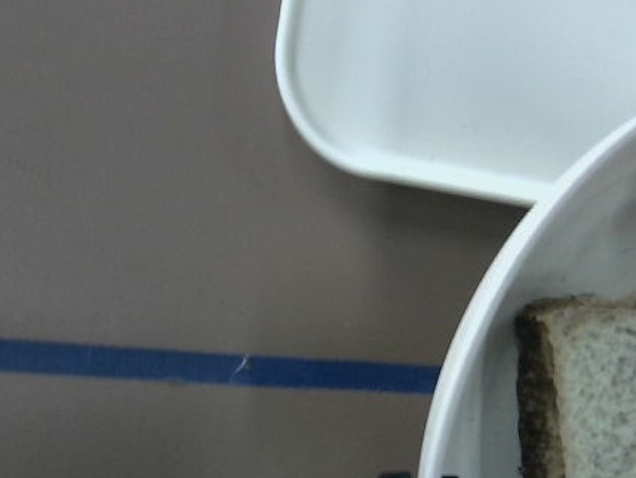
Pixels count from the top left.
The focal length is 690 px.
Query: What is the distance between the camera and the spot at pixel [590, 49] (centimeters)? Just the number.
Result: 23.8
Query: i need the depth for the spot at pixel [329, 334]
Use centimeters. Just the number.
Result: 22.7
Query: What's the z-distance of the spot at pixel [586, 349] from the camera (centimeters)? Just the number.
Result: 15.3
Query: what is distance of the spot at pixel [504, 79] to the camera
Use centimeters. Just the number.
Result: 23.3
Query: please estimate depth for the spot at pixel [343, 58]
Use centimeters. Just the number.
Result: 22.2
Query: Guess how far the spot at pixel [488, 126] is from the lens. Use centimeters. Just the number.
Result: 23.2
